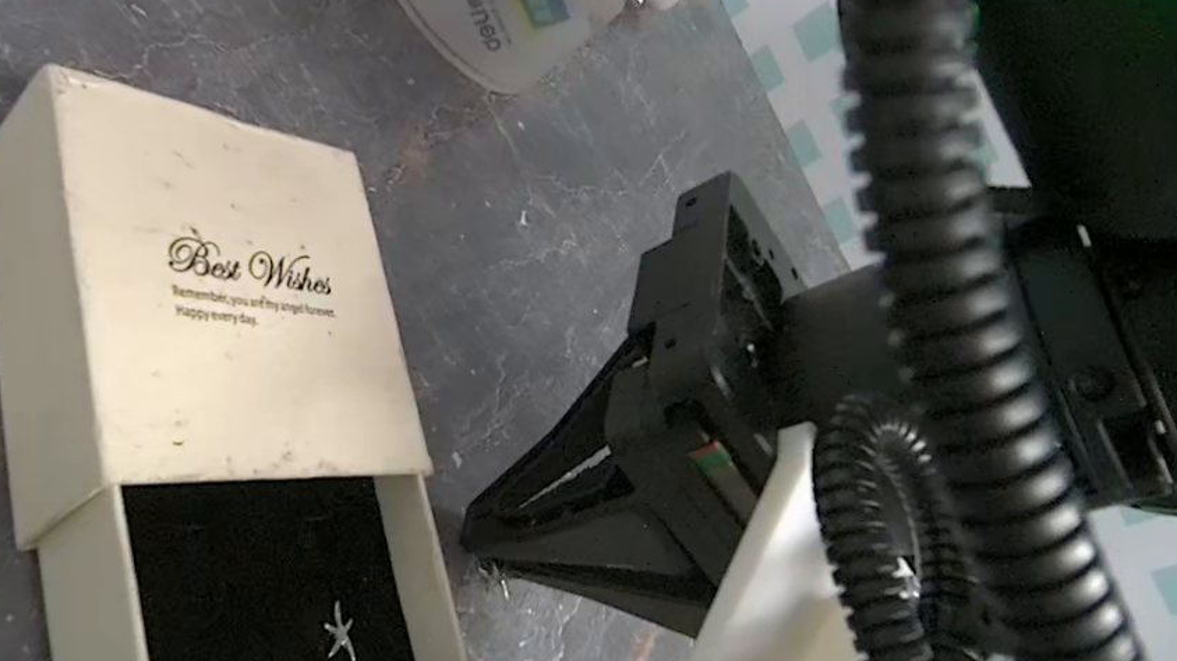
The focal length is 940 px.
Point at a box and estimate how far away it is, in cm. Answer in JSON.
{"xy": [214, 430], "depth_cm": 17.2}
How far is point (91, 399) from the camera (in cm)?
15.8
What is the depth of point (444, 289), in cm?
30.1
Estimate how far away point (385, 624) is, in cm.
20.5
